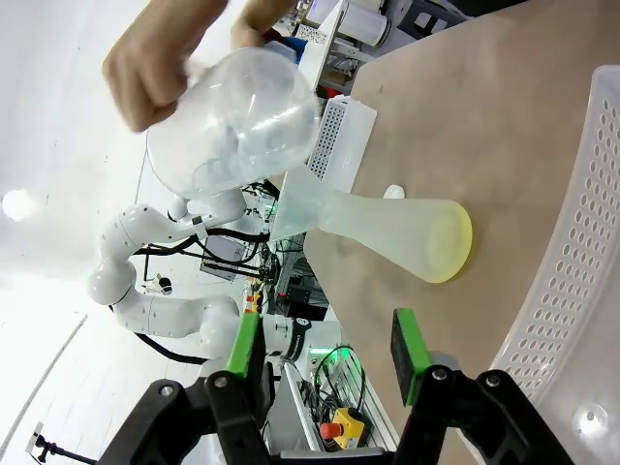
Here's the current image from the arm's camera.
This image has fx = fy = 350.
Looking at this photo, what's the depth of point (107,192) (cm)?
roughly 364.4 cm
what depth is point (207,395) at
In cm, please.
roughly 9.4 cm
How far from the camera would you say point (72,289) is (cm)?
roughly 365.7 cm
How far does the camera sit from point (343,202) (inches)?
roughly 14.0 in
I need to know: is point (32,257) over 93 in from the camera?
yes
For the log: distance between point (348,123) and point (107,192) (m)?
roughly 3.864 m
